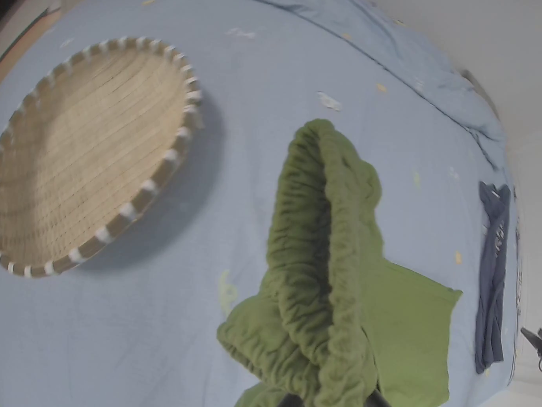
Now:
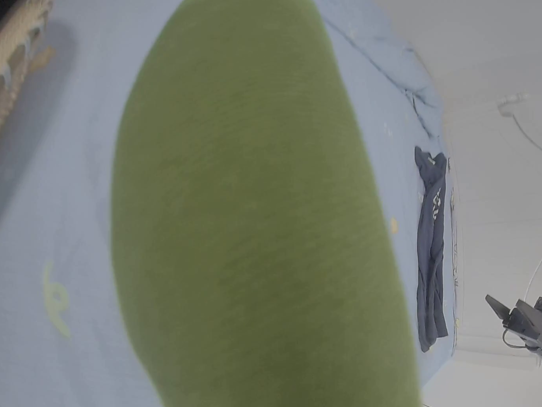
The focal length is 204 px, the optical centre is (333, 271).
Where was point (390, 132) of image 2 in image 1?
[456, 174]
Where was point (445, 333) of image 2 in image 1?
[500, 359]
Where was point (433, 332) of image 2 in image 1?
[489, 356]
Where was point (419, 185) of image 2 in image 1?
[483, 219]
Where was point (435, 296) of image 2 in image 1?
[494, 322]
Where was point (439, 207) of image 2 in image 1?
[502, 238]
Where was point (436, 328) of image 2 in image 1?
[492, 353]
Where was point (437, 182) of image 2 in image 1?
[501, 215]
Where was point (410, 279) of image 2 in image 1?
[470, 304]
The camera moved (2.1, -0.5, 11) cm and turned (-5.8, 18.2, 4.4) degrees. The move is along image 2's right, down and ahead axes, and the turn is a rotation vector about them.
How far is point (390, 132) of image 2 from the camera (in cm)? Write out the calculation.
In image 1: (456, 174)
Lens distortion: too large to triangulate
Depth: about 44.1 cm
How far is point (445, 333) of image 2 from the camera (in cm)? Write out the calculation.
In image 1: (500, 359)
Lens distortion: too large to triangulate
Depth: about 56.6 cm
